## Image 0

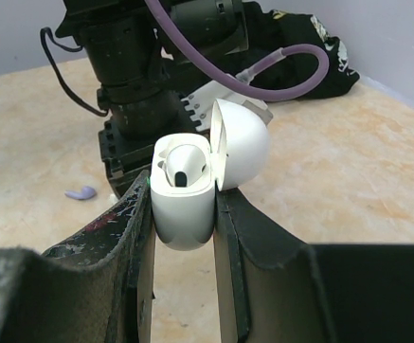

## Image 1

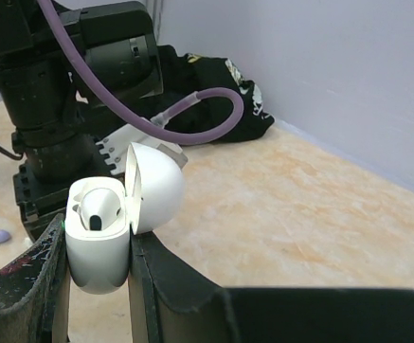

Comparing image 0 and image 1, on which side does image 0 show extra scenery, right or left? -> Left
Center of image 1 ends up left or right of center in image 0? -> Right
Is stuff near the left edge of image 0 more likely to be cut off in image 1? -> Yes
